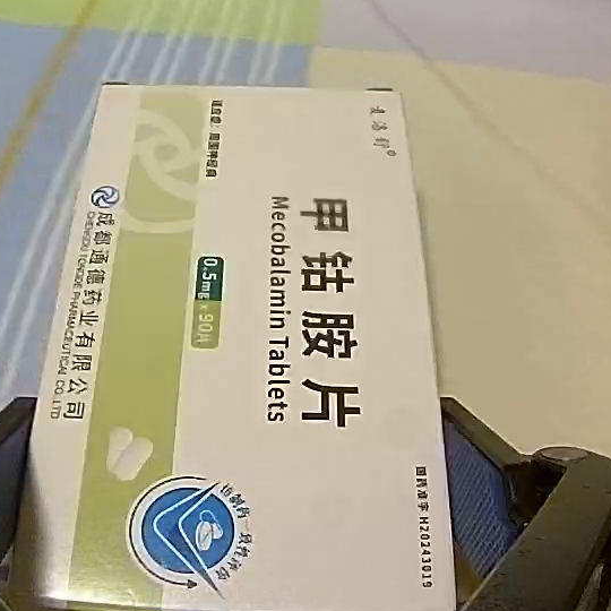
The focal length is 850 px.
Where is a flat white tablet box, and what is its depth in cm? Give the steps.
Location: (248, 334)
Edges: (46, 352), (436, 362)
Size in the image = sqrt((436 - 46)**2 + (362 - 352)**2) = 390 px
Real size ~ 6.4 cm
Depth = focal length * real size / size in the image = 850 * 6.4 / 390 = 13.9 cm
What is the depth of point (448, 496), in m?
0.120
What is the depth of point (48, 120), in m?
0.234
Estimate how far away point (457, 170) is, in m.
0.227
